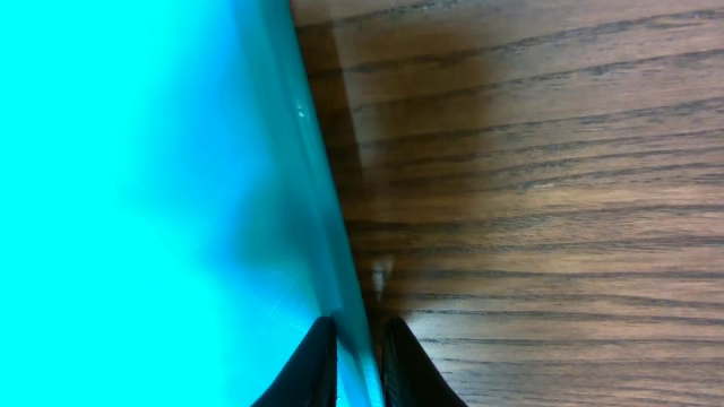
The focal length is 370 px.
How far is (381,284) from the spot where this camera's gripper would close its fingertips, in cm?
1.5

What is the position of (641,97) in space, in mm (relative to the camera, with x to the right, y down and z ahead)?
(59, -22, 75)

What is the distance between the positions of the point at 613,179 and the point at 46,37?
0.124 meters

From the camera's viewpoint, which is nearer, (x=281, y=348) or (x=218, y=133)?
(x=218, y=133)

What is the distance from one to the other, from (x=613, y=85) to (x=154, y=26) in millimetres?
93

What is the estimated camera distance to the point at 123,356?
0.104 meters

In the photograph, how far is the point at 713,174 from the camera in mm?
80

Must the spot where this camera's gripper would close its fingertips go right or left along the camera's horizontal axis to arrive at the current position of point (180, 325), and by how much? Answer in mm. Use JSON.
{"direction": "left", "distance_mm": 48}

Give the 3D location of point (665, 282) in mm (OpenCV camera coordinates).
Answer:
(76, 20, 90)

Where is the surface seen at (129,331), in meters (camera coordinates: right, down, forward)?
(-0.063, 0.036, 0.100)

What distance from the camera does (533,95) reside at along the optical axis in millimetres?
76

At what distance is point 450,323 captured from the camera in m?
0.100

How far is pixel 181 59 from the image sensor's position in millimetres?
73

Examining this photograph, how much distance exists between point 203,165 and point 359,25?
0.045m

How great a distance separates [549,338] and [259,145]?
0.091m

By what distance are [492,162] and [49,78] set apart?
0.096 metres

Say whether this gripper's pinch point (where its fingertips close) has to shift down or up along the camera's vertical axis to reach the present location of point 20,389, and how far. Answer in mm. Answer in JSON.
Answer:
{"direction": "down", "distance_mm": 25}

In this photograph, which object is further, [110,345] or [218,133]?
[110,345]

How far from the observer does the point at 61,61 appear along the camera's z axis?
74mm

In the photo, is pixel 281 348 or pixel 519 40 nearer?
pixel 519 40

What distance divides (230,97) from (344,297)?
0.179 feet

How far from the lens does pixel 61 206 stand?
0.087 m

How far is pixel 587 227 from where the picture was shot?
8.6 cm

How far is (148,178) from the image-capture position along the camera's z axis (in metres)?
0.083

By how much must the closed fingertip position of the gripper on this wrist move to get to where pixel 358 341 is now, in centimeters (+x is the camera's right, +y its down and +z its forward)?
(0.0, 0.3, 0.3)
